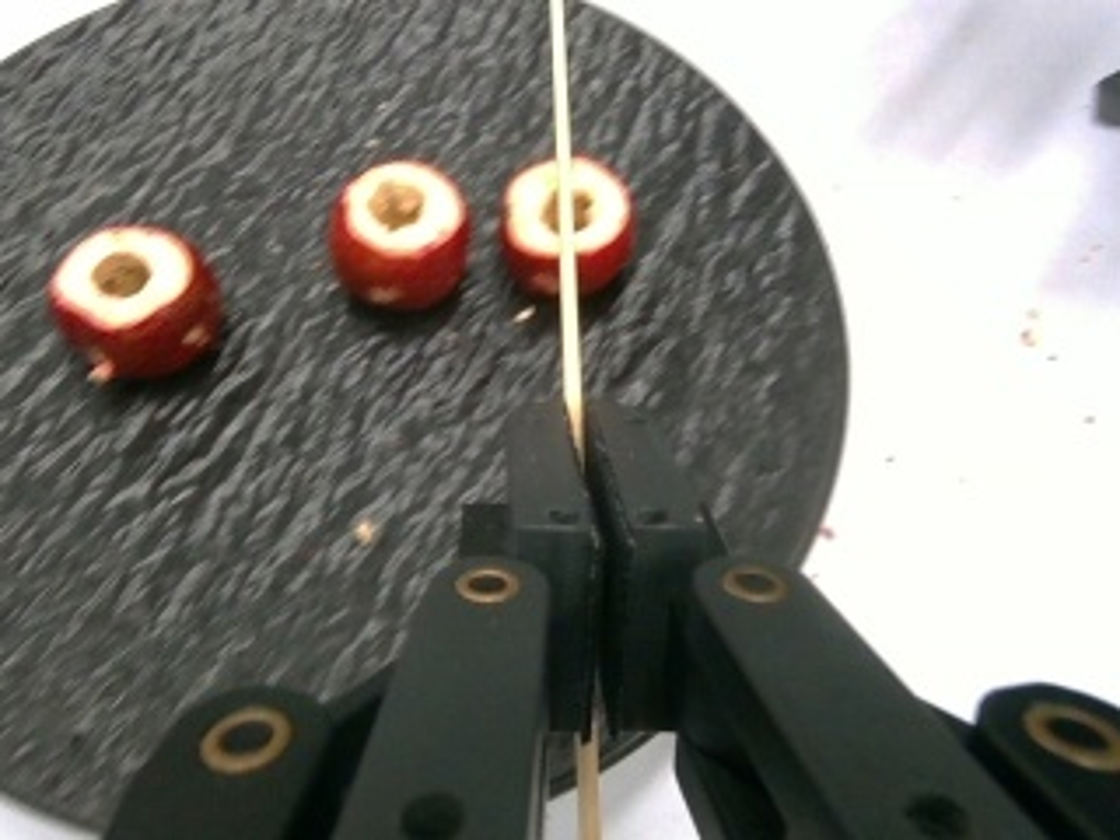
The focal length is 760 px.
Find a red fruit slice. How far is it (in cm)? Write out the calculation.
Location: (134, 288)
Opposite edges: (67, 336), (205, 267)
Span in the image = √((205 − 67)² + (336 − 267)²) = 154 px
Physical span ≈ 2.9 cm
Distance = focal length × physical span / span in the image = 760 × 2.9 / 154 = 14.3 cm
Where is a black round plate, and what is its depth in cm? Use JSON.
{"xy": [82, 554], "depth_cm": 13.7}
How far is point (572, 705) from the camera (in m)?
0.081
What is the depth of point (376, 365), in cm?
16.3
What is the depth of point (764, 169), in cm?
17.4
